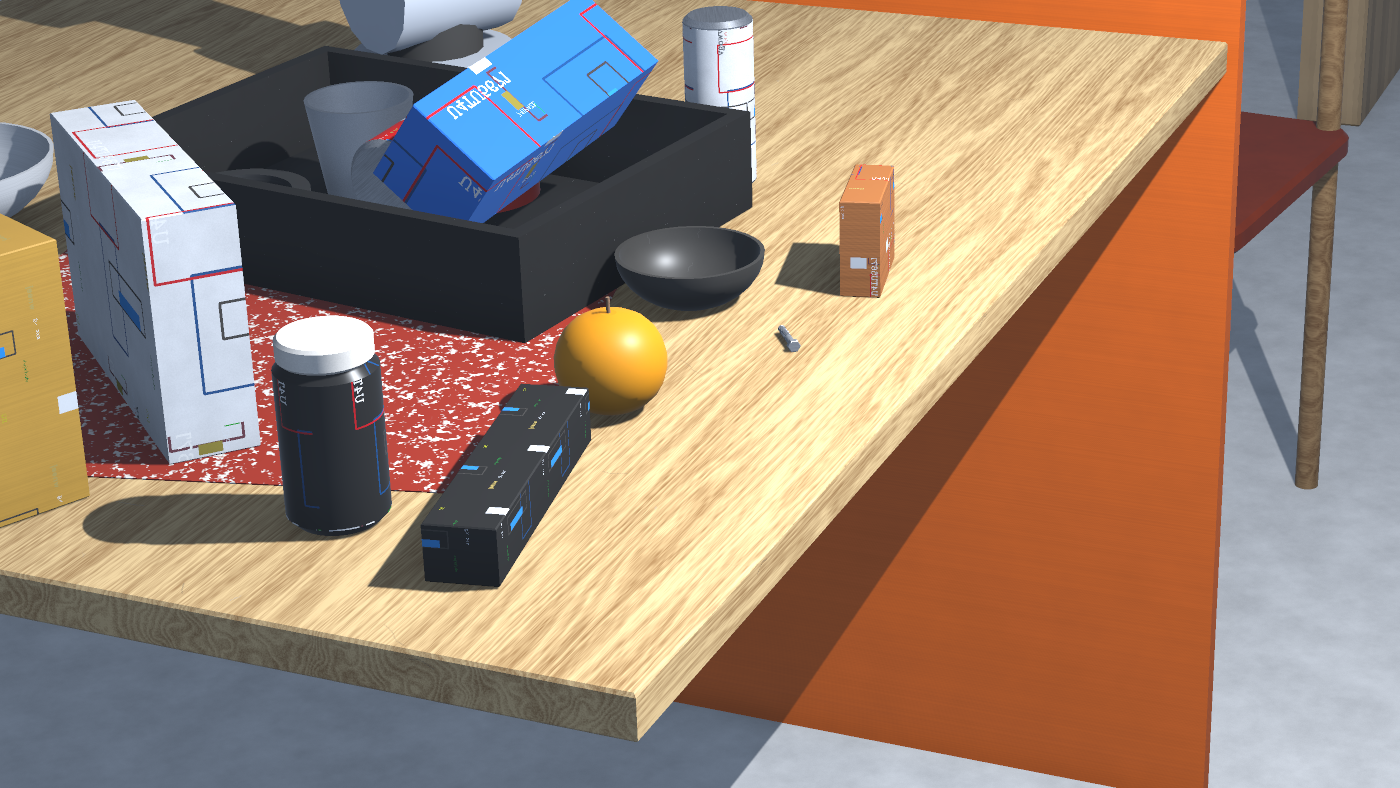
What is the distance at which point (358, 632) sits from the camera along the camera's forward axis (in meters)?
1.48

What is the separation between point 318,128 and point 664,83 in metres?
0.40

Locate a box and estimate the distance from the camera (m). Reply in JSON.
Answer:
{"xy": [515, 114], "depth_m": 1.918}

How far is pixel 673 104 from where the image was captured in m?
2.07

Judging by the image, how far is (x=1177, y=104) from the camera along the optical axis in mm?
2300

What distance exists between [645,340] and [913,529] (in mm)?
1094

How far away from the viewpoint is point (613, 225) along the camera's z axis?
6.286 ft

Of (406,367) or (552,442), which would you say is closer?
(552,442)

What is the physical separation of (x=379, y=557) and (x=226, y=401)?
185 millimetres

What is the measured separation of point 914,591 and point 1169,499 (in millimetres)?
295

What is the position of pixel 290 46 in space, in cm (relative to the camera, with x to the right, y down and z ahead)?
(-37.2, -31.6, 251.9)

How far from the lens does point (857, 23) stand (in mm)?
2530

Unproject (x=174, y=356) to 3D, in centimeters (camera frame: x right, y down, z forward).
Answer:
(-31.5, -2.3, 166.3)

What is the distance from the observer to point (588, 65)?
78.12 inches

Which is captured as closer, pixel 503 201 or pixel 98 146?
pixel 98 146

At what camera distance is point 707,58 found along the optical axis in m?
2.07

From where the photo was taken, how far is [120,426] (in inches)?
68.61

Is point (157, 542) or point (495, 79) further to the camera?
point (495, 79)
